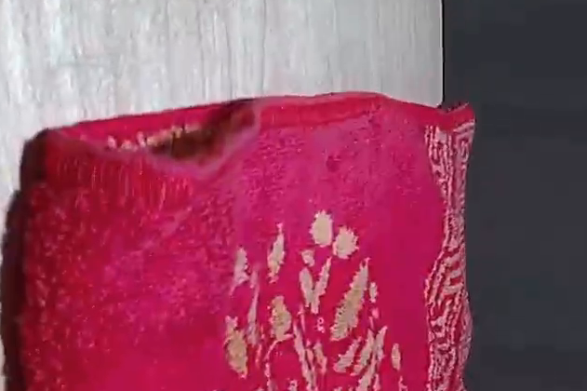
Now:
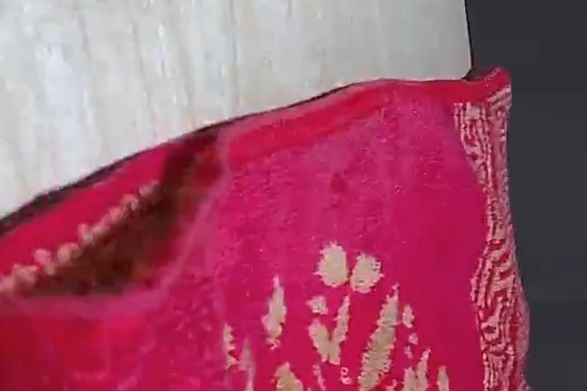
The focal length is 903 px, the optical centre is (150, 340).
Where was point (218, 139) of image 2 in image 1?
[249, 105]
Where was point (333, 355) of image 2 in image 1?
[314, 303]
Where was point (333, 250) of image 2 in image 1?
[323, 216]
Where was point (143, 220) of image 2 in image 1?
[190, 142]
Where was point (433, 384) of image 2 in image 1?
[388, 356]
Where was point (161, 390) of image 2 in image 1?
[211, 267]
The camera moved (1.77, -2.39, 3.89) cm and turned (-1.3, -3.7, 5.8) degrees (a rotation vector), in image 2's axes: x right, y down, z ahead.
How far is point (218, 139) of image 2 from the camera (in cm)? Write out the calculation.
Same point in image 1: (249, 105)
Lens distortion: small
With the camera's turn undone = (249, 105) rotated by (1.3, 3.7, -5.8) degrees = (283, 69)
Disparity in y = 69 - 139 = -70 px
Pixels from centre = 69 - 340 = -271 px
Depth = (focal length × move down - pixels from centre × move ahead) / disparity = (903 × (-2.39) - (-271) × 3.89) / (-70) = (-2158.17 - (-1054.19)) / (-70) = -1103.98 / (-70) = 15.8 cm
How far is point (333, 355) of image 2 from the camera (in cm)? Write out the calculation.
Same point in image 1: (314, 303)
Lens distortion: small
With the camera's turn undone = (314, 303) rotated by (1.3, 3.7, -5.8) degrees = (369, 262)
Disparity in y = 262 - 355 = -93 px
Pixels from centre = 262 - 340 = -78 px
Depth = (focal length × move down - pixels from centre × move ahead) / disparity = (903 × (-2.39) - (-78) × 3.89) / (-93) = (-2158.17 - (-303.42)) / (-93) = -1854.75 / (-93) = 19.9 cm
